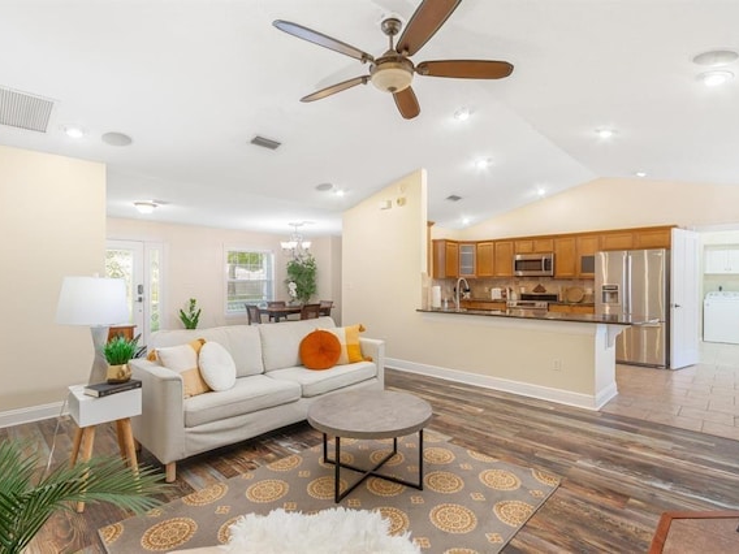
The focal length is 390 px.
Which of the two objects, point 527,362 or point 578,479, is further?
point 527,362

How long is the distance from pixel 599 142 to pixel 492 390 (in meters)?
3.04

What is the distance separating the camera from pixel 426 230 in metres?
5.35

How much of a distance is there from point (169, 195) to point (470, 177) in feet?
14.4

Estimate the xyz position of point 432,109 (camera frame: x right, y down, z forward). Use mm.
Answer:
(640, -1684, 3929)

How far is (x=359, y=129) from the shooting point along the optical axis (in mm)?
4118

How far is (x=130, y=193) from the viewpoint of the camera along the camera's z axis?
5.38m

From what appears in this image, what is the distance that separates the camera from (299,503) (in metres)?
2.31

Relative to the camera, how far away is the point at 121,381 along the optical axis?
250cm

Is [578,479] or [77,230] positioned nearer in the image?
[578,479]

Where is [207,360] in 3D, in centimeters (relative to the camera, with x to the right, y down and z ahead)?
(-125, 65, 308)

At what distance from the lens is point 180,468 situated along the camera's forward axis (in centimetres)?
277

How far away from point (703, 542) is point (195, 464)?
2989 millimetres

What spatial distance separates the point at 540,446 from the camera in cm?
303

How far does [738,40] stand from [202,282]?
319 inches

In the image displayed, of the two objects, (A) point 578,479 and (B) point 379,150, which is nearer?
(A) point 578,479

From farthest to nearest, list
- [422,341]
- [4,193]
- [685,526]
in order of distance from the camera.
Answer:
1. [422,341]
2. [4,193]
3. [685,526]

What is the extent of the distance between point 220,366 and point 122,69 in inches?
89.4

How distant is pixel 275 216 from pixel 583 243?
5.47m

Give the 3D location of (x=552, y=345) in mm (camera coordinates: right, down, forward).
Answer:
(1973, 734, 4163)

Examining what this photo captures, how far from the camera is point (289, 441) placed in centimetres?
322

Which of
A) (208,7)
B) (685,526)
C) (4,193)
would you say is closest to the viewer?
(685,526)

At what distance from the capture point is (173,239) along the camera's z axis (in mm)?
7540
